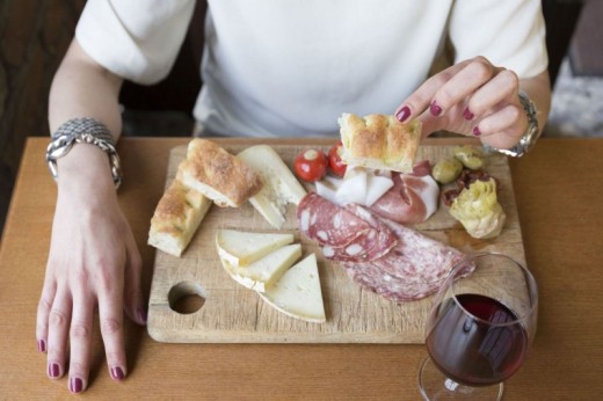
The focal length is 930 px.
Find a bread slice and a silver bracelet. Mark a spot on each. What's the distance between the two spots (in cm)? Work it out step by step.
Bread slice: at (218, 174), depth ≈ 87.1 cm
Silver bracelet: at (82, 137), depth ≈ 89.8 cm
Offset in the image plane ≈ 13.8 cm
Depth offset = 89.8 - 87.1 = 2.7 cm
Distance = √(offset in the image plane² + depth offset²) = √(13.8² + 2.7²) = 14.1 cm
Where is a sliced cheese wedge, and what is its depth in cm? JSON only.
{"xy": [273, 183], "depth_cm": 90.7}
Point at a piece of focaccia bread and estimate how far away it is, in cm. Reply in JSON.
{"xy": [379, 141], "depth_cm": 81.3}
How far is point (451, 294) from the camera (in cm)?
68.8
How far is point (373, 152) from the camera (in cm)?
81.2
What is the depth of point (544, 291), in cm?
84.4
